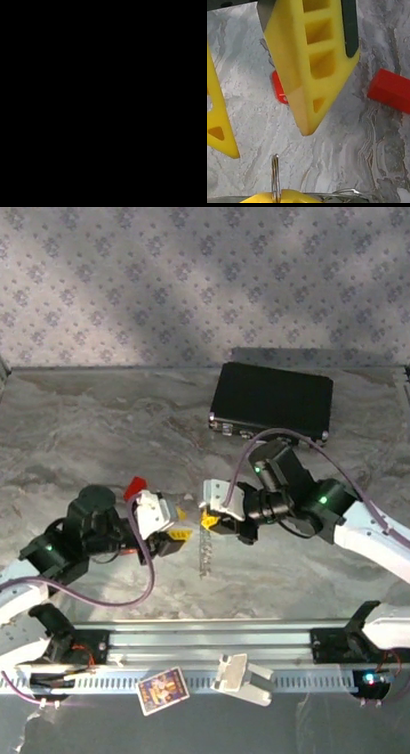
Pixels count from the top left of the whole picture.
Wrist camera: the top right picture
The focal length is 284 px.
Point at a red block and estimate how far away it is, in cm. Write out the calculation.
Pixel: (395, 89)
Edges: (391, 106), (403, 77)
Size in pixels = sqrt((403 - 391)^2 + (106 - 77)^2) = 31 px
Actual size ≈ 3.9 cm
Depth = focal length * actual size / size in pixels = 284 * 3.9 / 31 = 35.7 cm
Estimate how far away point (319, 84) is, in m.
0.110
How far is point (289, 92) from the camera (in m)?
0.129
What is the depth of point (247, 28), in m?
0.401
